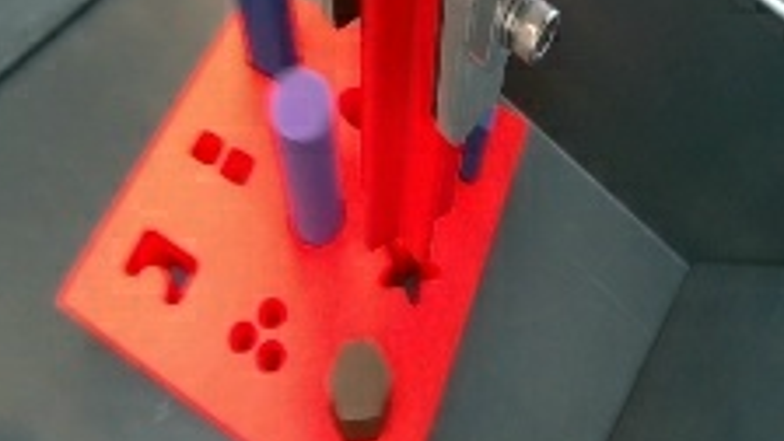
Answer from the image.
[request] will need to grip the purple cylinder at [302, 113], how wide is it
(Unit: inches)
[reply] 1.1 in
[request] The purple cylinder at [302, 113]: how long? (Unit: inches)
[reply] 3.8 in
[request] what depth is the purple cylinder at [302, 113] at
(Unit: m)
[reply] 0.273 m
